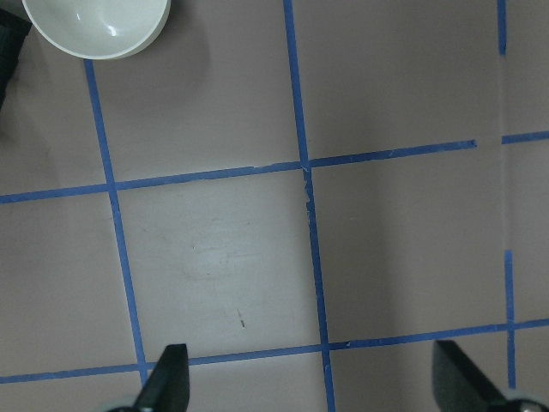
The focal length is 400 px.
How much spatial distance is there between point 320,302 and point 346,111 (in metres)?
0.240

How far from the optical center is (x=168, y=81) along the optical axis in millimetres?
468

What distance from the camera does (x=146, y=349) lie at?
0.518 meters

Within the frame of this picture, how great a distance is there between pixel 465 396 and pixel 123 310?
18.59 inches

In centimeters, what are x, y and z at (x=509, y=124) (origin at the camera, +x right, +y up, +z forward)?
(27.6, 9.7, 47.3)

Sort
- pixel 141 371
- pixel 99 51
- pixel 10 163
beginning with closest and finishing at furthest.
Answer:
pixel 99 51
pixel 10 163
pixel 141 371

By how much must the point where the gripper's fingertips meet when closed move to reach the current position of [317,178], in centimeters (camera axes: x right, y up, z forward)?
(3.6, 9.1, 32.3)

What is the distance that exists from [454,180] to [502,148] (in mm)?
68

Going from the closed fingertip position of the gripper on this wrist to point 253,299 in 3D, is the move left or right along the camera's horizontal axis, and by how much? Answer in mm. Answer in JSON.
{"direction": "left", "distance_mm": 44}

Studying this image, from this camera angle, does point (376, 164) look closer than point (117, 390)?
Yes

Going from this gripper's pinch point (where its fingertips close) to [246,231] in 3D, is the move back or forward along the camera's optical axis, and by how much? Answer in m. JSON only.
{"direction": "forward", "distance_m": 0.333}

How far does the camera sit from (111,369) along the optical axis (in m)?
0.522

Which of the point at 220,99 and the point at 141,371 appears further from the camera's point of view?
the point at 141,371

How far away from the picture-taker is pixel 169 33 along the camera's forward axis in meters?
0.460

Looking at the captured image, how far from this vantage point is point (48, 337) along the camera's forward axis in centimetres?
51.5

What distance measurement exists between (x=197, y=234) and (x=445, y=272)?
316mm

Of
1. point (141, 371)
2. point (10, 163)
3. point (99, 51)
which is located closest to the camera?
point (99, 51)

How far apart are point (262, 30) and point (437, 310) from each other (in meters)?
0.407

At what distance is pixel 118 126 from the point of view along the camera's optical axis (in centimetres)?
47.6

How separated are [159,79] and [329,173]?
0.757 ft

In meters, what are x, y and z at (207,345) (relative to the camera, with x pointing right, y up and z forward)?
(-0.093, -0.182, 0.516)

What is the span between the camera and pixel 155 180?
0.485m

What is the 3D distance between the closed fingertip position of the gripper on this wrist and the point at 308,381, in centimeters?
40.3

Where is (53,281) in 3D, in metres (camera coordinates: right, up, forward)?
(-0.286, -0.098, 0.504)

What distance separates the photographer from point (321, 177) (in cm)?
48.3

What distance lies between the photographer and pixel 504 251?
0.497 meters

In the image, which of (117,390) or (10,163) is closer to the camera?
(10,163)
